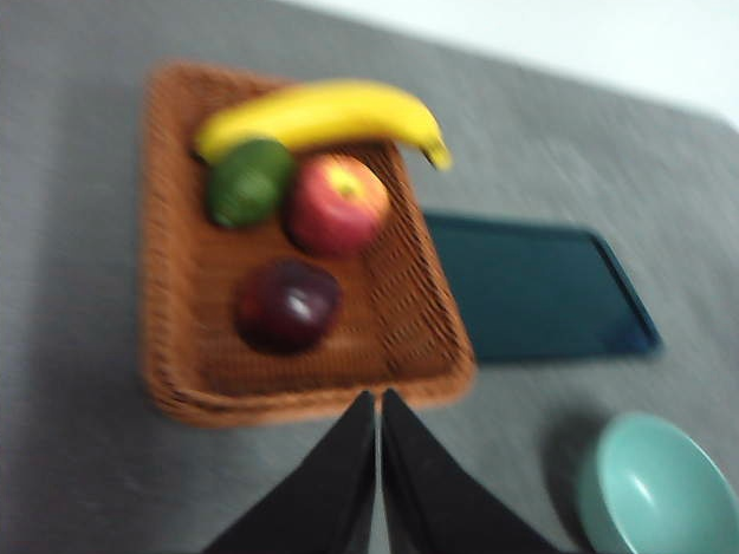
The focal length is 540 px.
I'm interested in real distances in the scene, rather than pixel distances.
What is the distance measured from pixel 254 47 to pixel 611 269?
44.7cm

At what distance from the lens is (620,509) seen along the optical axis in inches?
15.74

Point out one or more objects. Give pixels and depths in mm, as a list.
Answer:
- wicker basket (181, 347): 301 mm

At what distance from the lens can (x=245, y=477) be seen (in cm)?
31.3

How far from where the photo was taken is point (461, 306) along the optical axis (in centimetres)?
45.7

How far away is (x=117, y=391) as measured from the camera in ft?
1.031

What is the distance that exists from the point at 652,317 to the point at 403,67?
0.408 metres

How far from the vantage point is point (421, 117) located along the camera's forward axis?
414mm

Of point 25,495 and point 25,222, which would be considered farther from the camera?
point 25,222

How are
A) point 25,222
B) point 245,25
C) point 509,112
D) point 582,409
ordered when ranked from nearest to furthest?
point 25,222, point 582,409, point 245,25, point 509,112

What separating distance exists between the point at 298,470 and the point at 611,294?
0.531 m

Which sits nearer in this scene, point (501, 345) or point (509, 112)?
point (501, 345)

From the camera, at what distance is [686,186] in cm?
78.2

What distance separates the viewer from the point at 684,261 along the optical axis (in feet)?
2.141

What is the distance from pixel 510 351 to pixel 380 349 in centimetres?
12.4

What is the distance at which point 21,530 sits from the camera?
0.259 m

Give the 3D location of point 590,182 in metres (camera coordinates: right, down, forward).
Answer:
(0.281, -0.120, 0.680)

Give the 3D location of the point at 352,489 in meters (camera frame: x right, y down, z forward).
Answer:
(-0.003, 0.034, 0.086)
